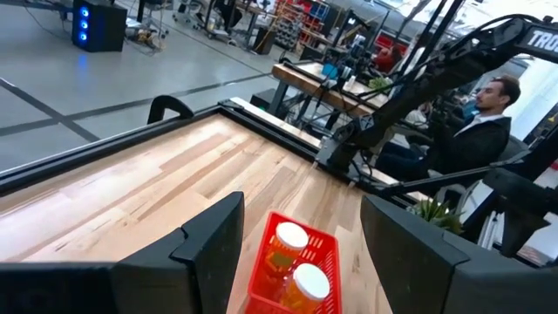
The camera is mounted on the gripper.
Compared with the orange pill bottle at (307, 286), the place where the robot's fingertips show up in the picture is higher.
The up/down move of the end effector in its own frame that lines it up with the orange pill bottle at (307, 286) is 0.188 m down.
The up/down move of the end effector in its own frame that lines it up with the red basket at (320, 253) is 0.230 m down.
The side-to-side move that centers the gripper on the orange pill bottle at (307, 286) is 0.019 m right.
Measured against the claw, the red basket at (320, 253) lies right.
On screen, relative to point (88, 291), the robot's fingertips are higher.
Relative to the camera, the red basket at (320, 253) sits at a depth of 0.436 m.
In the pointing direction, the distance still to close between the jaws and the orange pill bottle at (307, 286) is 0.153 m.
